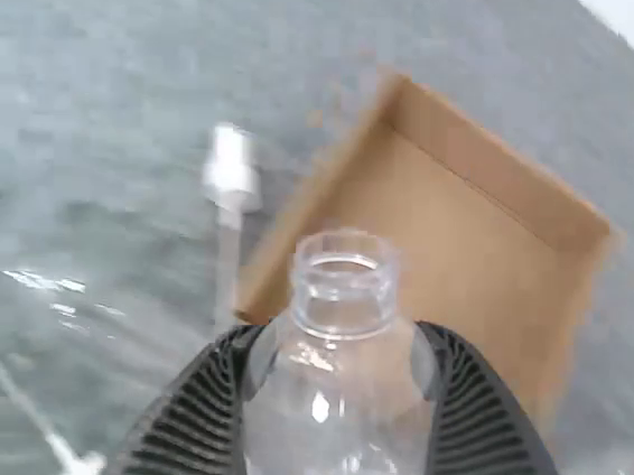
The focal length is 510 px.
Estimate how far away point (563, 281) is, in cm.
35.9
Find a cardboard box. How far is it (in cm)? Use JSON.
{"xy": [501, 247], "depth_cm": 36.7}
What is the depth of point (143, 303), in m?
0.289
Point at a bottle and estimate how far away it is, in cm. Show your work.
Location: (342, 371)
Opposite edges: (243, 375), (437, 375)
Apparent size = 437 − 243 = 194 px
Real size ≈ 4.3 cm
Distance = focal length × real size ÷ apparent size = 510 × 4.3 ÷ 194 = 11.3 cm
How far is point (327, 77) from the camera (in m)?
0.370
